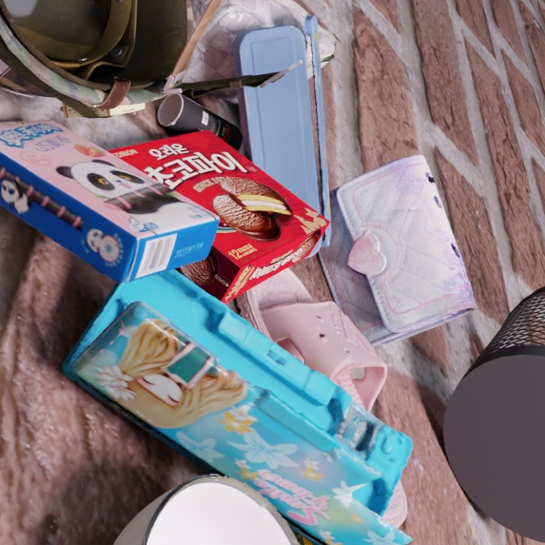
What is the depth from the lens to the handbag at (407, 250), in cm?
83.3
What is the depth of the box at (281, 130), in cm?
76.6
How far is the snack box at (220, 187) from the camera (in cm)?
66.5
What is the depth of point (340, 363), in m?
0.670
